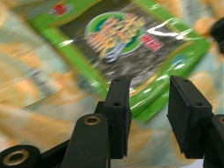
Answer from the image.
Q: So how far is the green snack packet near (127,39) from point (92,109)?
A: 3.4 centimetres B: 15.2 centimetres C: 7.2 centimetres
A: C
Q: Hey, which is nearer the camera, point (5,96) or the green snack packet near (127,39)?
A: the green snack packet near (127,39) B: point (5,96)
A: B
Q: Given 10 centimetres, is point (201,124) nearer the camera than that?
A: Yes B: No
A: A
Q: what is distance between point (5,96) and point (151,124)
A: 43.5 centimetres B: 9.8 centimetres C: 4.6 centimetres D: 20.6 centimetres
A: B
